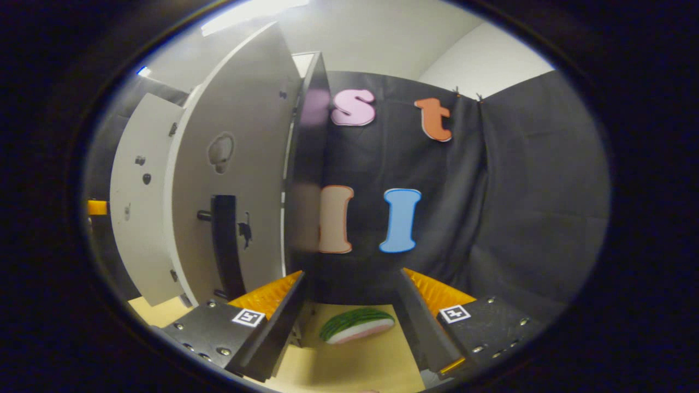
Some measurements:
[request] Which sits closer to the camera, the point at 297,190 or the point at 335,173, in this frame?
[reply] the point at 297,190
[request] Find the distance between the watermelon-slice toy at pixel 355,325 and the camera.
[reply] about 49.8 centimetres
[request] what is distance of the point at 284,250 to the camera
[reply] about 33.3 centimetres
